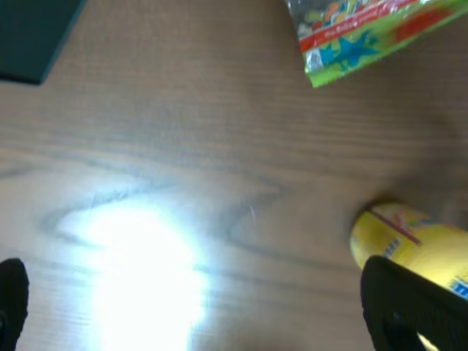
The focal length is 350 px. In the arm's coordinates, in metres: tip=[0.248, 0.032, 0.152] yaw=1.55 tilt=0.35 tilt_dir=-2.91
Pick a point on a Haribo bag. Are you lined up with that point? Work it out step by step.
Haribo bag: at (363, 10)
Spot straight below the gripper: (209, 185)
Error right in the picture ≈ 0.093 m
Error up in the picture ≈ 0.115 m
Picture right, in the arm's axes = (cos(yaw), sin(yaw)) = (cos(1.55), sin(1.55)) = (0.021, 1.000)
Picture up, in the arm's axes = (-sin(yaw), cos(yaw)) = (-1.000, 0.021)
Move = error right × picture right + error up × picture up = 0.093 × (0.021, 1.000) + 0.115 × (-1.000, 0.021) = (-0.113, 0.095) m
Target = tip + move = (0.248, 0.032) + (-0.113, 0.095) = (0.135, 0.127) m
Length of the move = √((-0.113)² + 0.095²) = 0.148 m
Lined up (within 0.02 m)? 0.148 ≥ 0.02, so no
